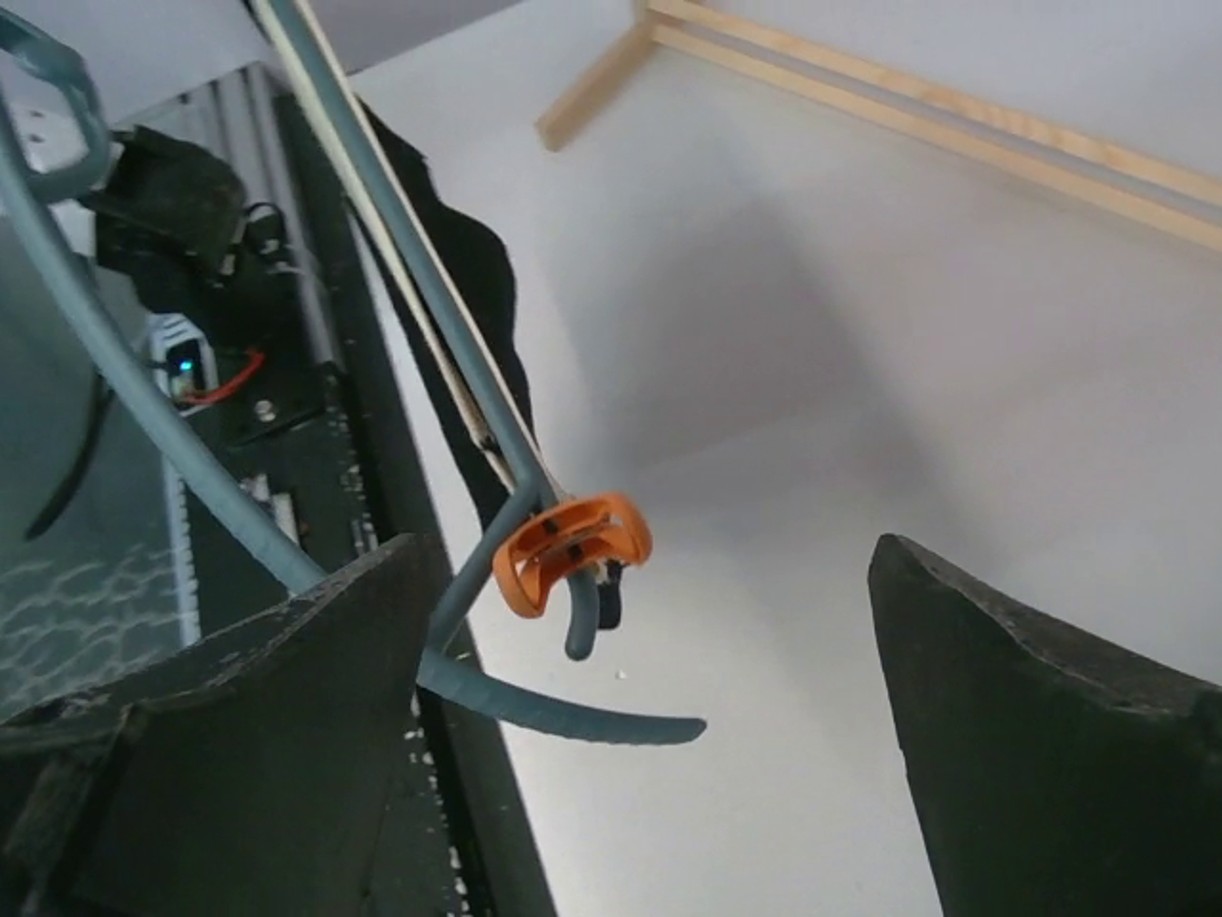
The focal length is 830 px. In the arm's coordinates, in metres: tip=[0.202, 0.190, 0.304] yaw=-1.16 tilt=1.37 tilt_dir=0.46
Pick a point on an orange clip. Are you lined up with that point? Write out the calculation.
Orange clip: pixel (589, 530)
Where the gripper would land, going straight down: (786, 757)
Error right in the image ≈ -0.022 m
Error up in the image ≈ 0.017 m
Image right, in the arm's axes = (cos(yaw), sin(yaw)) = (cos(-1.16), sin(-1.16)) = (0.399, -0.917)
Image up, in the arm's axes = (-sin(yaw), cos(yaw)) = (0.917, 0.399)
Move = error right * image right + error up * image up = -0.022 * (0.399, -0.917) + 0.017 * (0.917, 0.399) = (0.007, 0.027) m
Target = tip + move = (0.202, 0.190) + (0.007, 0.027) = (0.209, 0.217) m
Distance to move = sqrt(0.007^2 + 0.027^2) = 0.028 m
Lined up (within 0.02 m)? 0.028 >= 0.02, so no
